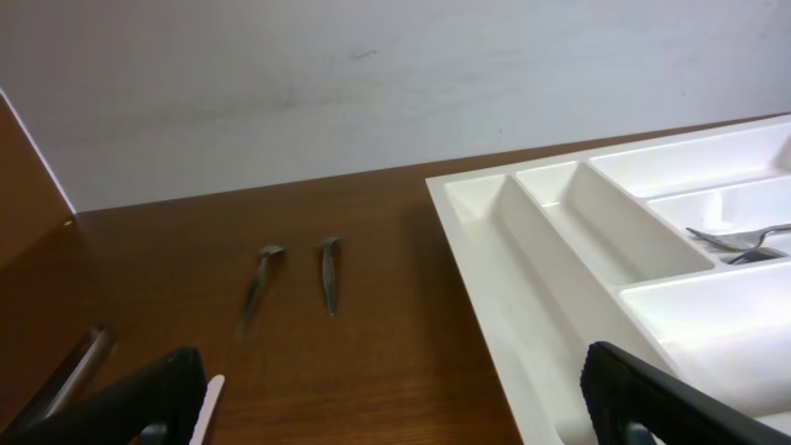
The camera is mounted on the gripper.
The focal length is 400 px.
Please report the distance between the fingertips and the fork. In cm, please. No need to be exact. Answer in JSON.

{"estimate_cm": 41}

